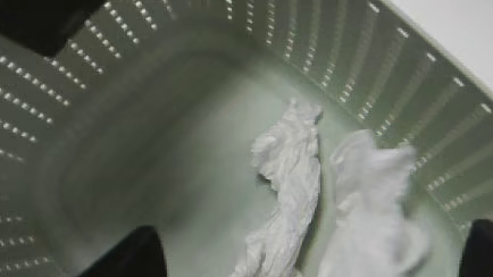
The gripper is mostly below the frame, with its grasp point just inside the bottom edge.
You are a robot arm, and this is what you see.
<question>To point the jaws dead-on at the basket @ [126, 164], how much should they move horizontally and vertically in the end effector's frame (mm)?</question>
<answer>left 87, down 40</answer>
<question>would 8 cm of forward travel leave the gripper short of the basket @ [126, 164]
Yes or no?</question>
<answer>Yes.</answer>
